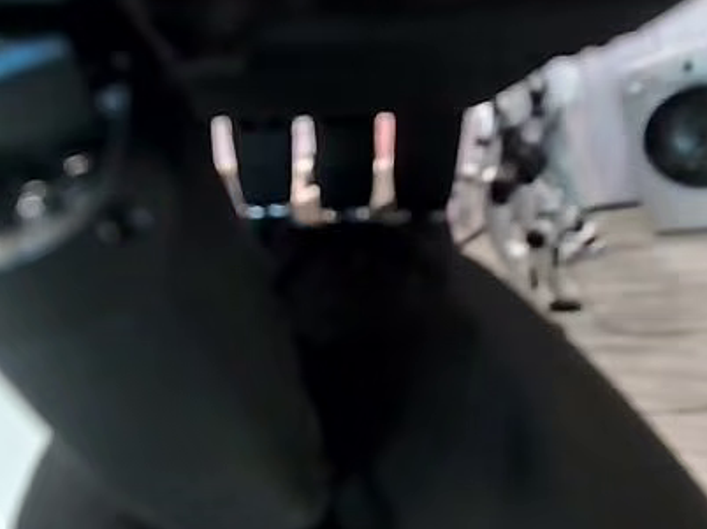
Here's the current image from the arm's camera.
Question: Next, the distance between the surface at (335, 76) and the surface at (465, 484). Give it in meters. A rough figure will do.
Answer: 0.06 meters

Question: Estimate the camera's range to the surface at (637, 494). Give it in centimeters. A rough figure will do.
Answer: 8 centimeters

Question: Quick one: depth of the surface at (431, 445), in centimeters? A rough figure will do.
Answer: 8 centimeters

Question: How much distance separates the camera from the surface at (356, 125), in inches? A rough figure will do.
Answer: 5 inches

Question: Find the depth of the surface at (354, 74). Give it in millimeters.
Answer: 66 millimeters

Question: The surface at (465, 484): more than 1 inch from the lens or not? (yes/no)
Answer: yes

